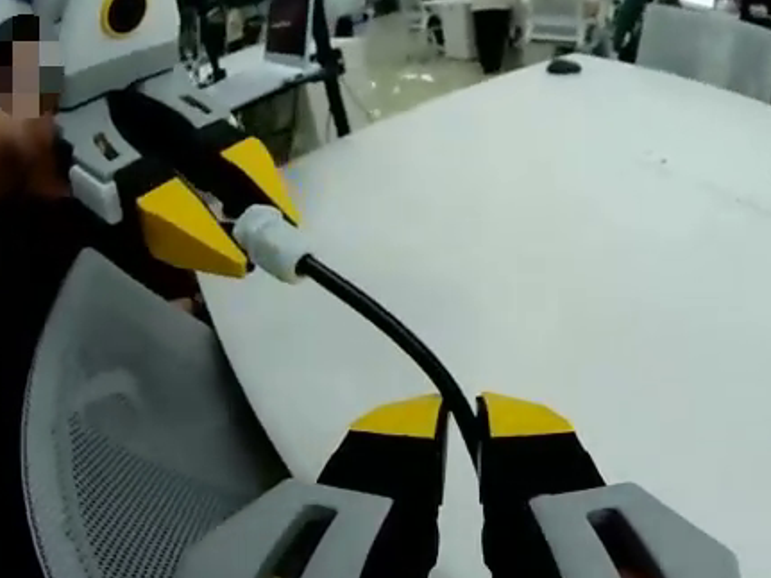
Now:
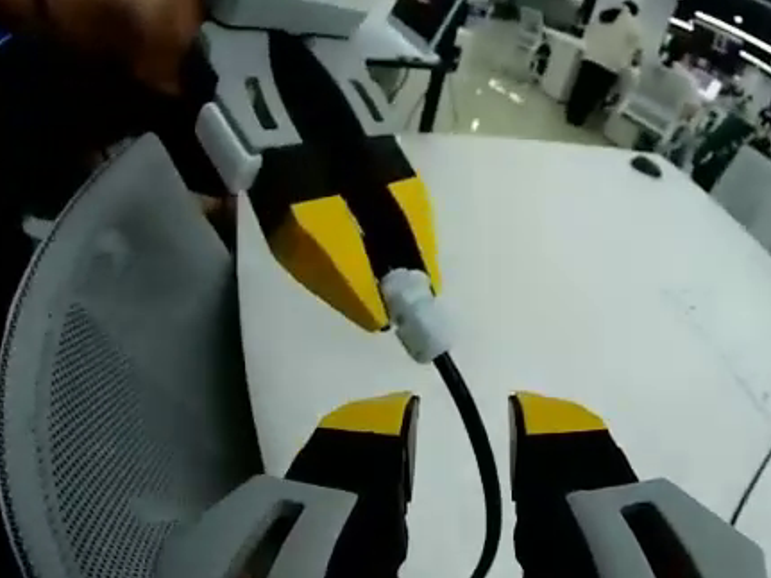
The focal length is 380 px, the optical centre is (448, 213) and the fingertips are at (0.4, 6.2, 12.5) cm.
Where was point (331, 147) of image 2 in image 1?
[167, 149]
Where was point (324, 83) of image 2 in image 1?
[156, 109]
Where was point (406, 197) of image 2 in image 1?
[240, 155]
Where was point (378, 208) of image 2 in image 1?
[216, 174]
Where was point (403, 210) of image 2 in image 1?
[238, 165]
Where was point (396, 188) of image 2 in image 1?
[229, 153]
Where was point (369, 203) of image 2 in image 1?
[207, 173]
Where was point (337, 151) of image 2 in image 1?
[172, 149]
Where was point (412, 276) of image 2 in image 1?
[254, 210]
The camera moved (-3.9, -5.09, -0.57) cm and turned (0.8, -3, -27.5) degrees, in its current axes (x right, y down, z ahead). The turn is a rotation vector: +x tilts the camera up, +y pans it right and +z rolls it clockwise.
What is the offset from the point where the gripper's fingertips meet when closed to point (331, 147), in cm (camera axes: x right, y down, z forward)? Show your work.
In image 1: (167, 149)
Lens distortion: too large to triangulate
Depth by eye: about 15.0 cm
Right of the camera: about -4.8 cm
Down from the camera: about -2.7 cm
From the fingertips = (right, down, depth) - fingertips = (-4.8, -2.7, 15.0) - (0.4, 6.2, 12.5) = (-5.2, -8.9, 2.5) cm
Between the fingers? no
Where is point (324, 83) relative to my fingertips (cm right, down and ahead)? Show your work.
In image 1: (156, 109)
Lens distortion: too large to triangulate
Depth by eye: about 15.1 cm
Right of the camera: about -5.3 cm
Down from the camera: about -5.6 cm
From the fingertips = (right, down, depth) - fingertips = (-5.3, -5.6, 15.1) - (0.4, 6.2, 12.5) = (-5.7, -11.8, 2.6) cm
Between the fingers? no
